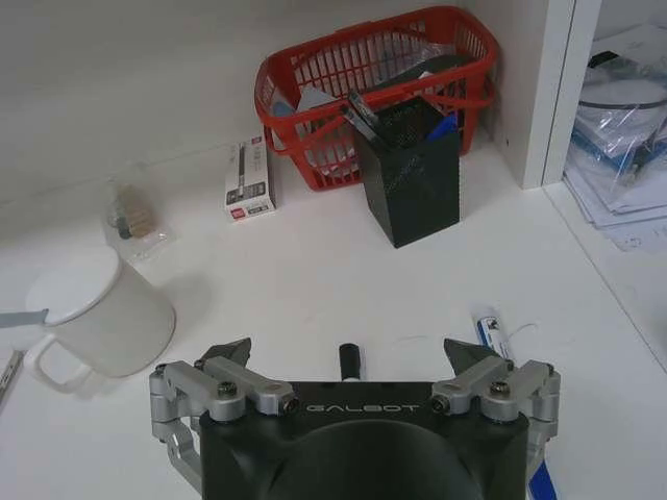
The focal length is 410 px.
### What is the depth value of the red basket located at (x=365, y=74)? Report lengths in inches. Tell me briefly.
Depth: 21.1 in.

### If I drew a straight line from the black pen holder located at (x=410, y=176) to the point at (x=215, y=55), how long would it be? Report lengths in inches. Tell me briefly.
I'd say 13.3 in.

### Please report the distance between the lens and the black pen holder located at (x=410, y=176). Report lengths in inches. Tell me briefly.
The black pen holder located at (x=410, y=176) sits about 13.8 in away.

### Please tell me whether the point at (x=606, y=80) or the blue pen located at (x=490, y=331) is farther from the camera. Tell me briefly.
The farther one is the point at (x=606, y=80).

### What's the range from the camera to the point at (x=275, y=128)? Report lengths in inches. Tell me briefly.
16.3 in or so.

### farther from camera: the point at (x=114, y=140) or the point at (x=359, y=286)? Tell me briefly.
The point at (x=114, y=140), by depth.

